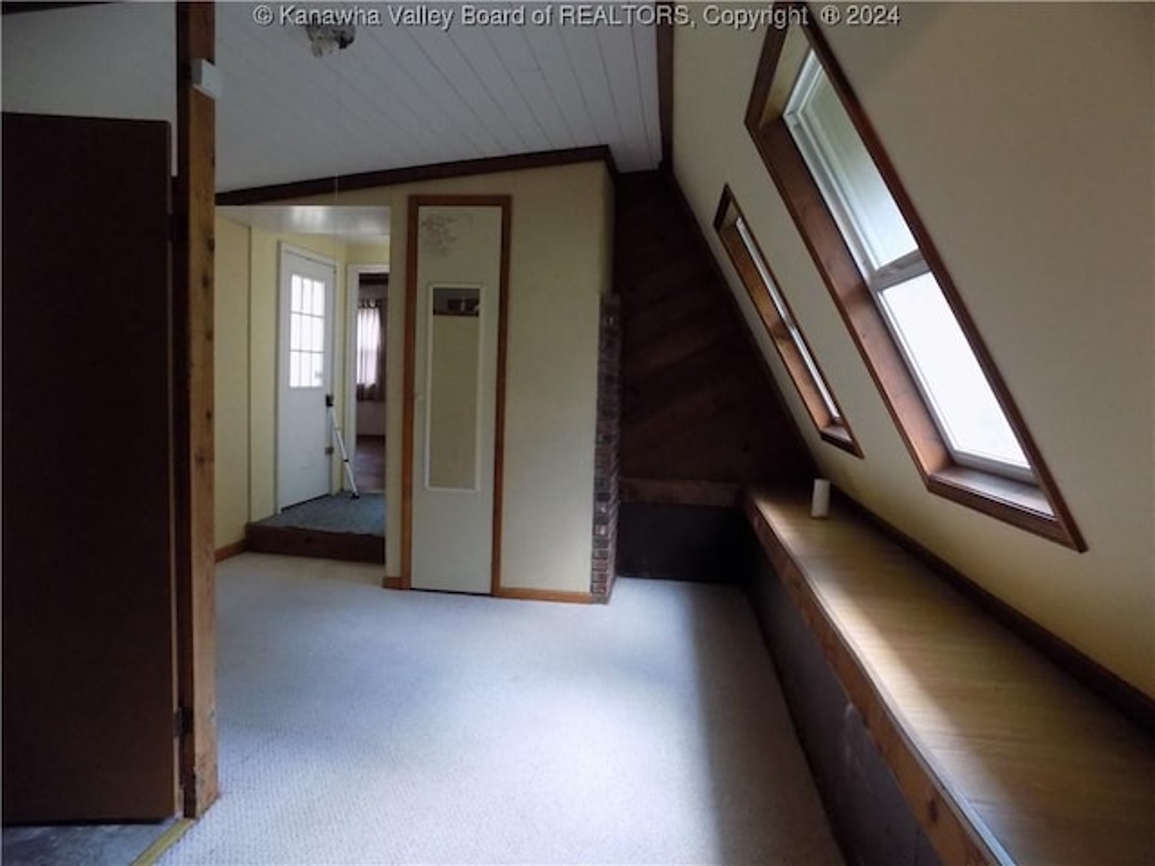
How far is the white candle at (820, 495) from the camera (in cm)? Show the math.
Edges: (822, 478), (818, 518)
Real size ≈ 19.5 cm
Apparent size = √((822 − 818)² + (518 − 478)²) = 40 px
Focal length ≈ 670 px
Depth = focal length × real size ÷ apparent size = 670 × 19.5 ÷ 40 = 326.6 cm
